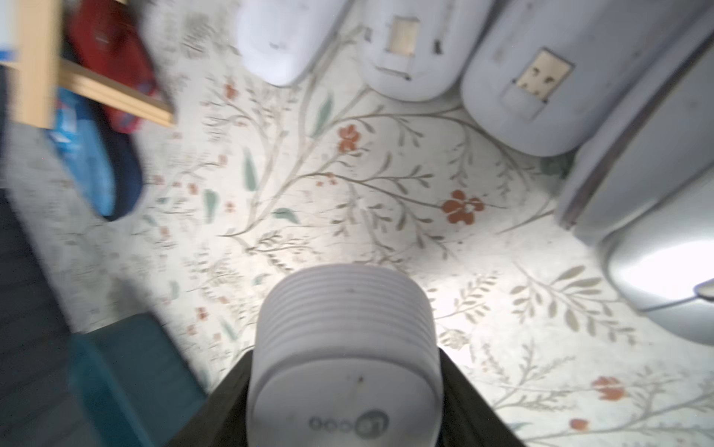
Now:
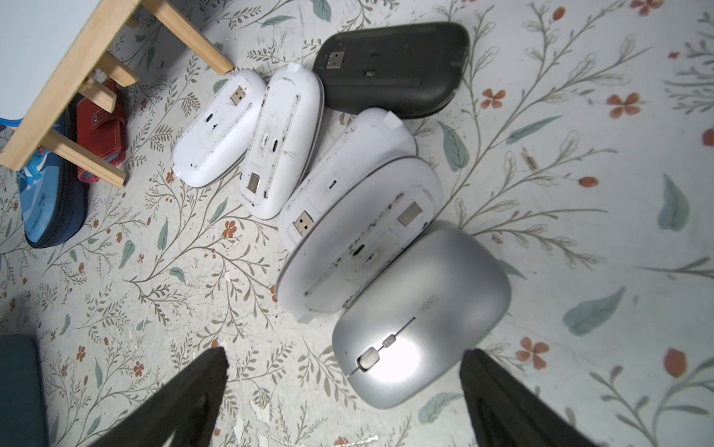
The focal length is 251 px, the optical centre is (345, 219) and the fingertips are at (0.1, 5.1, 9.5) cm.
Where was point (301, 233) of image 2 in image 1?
[538, 94]
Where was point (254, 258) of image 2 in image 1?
[402, 170]
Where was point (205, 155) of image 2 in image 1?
[295, 19]
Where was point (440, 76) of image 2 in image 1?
out of view
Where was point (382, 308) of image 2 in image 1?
out of view
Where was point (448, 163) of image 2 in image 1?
out of view
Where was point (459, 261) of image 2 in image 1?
out of view
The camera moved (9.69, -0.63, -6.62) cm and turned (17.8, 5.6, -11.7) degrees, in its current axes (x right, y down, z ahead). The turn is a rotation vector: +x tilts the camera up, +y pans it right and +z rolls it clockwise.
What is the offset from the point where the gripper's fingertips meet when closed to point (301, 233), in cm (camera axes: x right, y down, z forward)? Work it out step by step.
Match in image 1: (538, 94)
Lens distortion: small
Without the rotation = (538, 94) rotated by (-17.8, -5.6, 11.7) degrees = (501, 218)
Shift in x = 501 - 301 = 200 px
Pixels from centre = 501 - 345 = 156 px
Depth = (focal length · move right - pixels from centre · move ahead) / shift = (251 · 9.69 - 156 · (-6.62)) / 200 = (2432.19 - (-1032.72)) / 200 = 3464.91 / 200 = 17.3 cm
Right of the camera = (x - centre x) · depth / focal length = (301 - 345) · 17.3 / 251 = -3.0 cm
Down from the camera = (y - centre y) · depth / focal length = (233 - 219) · 17.3 / 251 = 1.0 cm
From the fingertips = (right, down, depth) - fingertips = (-3.0, 1.0, 17.3) - (0.1, 5.1, 9.5) = (-3.1, -4.1, 7.8) cm
Between the fingers? no
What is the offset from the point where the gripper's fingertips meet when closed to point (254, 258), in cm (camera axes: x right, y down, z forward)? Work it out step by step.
Match in image 1: (402, 170)
Lens distortion: small
Without the rotation = (402, 170) rotated by (-17.8, -5.6, 11.7) degrees = (377, 258)
Shift in x = 377 - 254 = 123 px
Pixels from centre = 377 - 345 = 32 px
Depth = (focal length · move right - pixels from centre · move ahead) / shift = (251 · 9.69 - 32 · (-6.62)) / 123 = (2432.19 - (-211.84)) / 123 = 2644.03 / 123 = 21.5 cm
Right of the camera ≈ -7.8 cm
Down from the camera ≈ 3.1 cm
From the fingertips = (right, down, depth) - fingertips = (-7.8, 3.1, 21.5) - (0.1, 5.1, 9.5) = (-7.9, -2.0, 12.0) cm
Between the fingers? no
